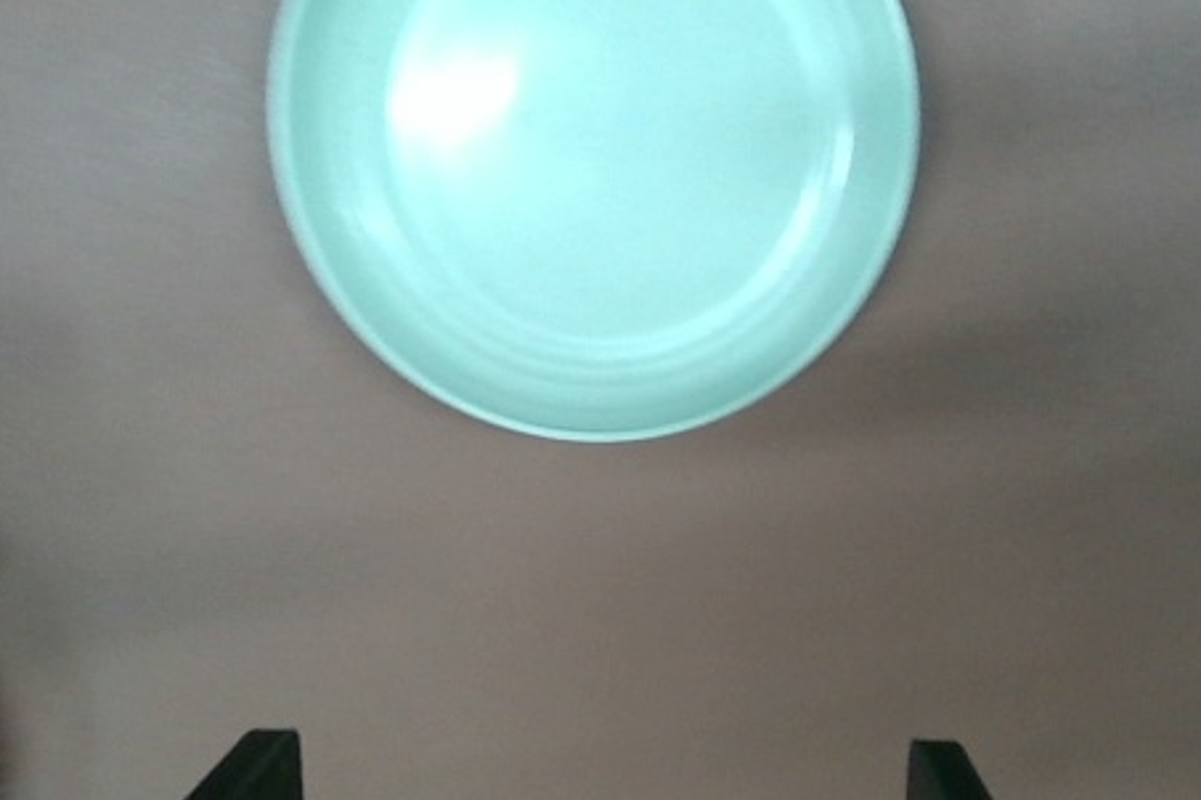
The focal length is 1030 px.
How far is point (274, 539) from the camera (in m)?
0.38
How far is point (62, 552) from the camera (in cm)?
37.8
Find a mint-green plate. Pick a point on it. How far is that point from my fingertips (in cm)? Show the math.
Where the fingertips would meet: pixel (606, 797), depth: about 16.4 cm
Mint-green plate: pixel (595, 117), depth: about 33.7 cm
Ahead = object depth - fingertip depth = 33.7 - 16.4 = 17.3 cm
Right of the fingertips: about -1.5 cm
Down from the fingertips: about -15.8 cm
Straight-line distance = sqrt(ahead^2 + right^2 + down^2) = sqrt(17.3^2 + (-1.5)^2 + (-15.8)^2) = 23.5 cm
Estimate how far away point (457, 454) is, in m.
0.37
